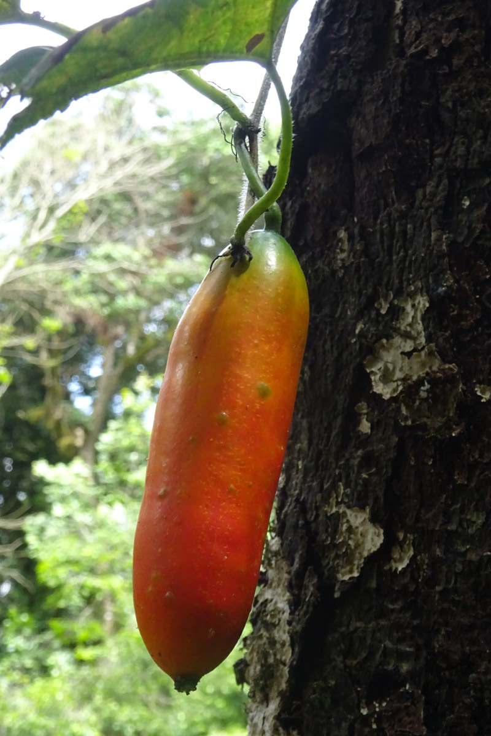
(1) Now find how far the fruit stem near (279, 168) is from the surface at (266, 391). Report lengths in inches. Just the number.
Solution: 2.0
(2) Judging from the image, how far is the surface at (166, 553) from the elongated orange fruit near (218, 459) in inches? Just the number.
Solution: 0.9
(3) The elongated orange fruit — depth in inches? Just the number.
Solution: 7.9
